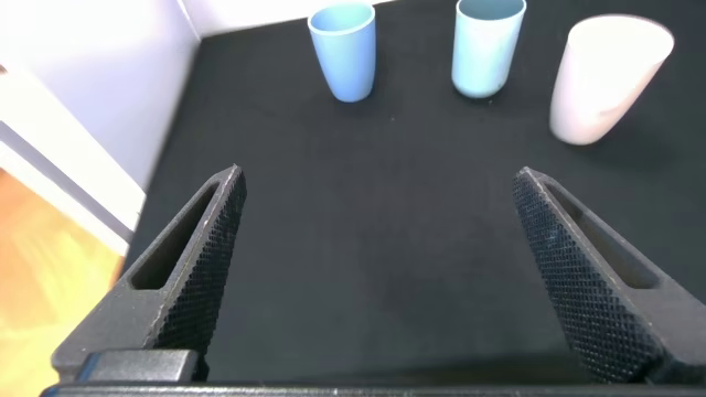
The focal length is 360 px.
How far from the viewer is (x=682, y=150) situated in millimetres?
346

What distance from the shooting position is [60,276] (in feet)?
4.015

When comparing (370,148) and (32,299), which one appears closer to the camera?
(370,148)

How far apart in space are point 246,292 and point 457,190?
226mm

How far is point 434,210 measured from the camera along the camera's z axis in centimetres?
34.9

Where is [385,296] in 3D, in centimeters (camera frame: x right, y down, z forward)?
(3.3, 8.4, 30.2)

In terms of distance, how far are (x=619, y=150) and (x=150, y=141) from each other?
21.54 inches

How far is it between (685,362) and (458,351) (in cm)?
22.3

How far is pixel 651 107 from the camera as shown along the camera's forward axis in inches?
15.22

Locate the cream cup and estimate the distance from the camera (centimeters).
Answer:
[607,77], 30.9 centimeters

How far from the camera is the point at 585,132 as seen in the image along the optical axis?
0.356 meters

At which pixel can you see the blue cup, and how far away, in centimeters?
(343, 50), 40.2 centimeters

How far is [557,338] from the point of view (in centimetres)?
26.3

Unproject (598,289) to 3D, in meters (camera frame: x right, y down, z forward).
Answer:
(0.057, 0.021, 0.080)

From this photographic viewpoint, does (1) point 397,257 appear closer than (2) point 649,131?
Yes

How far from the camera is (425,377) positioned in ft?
0.851

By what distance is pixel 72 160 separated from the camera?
1.232ft

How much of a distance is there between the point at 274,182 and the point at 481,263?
233 mm

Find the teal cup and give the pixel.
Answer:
(487, 46)
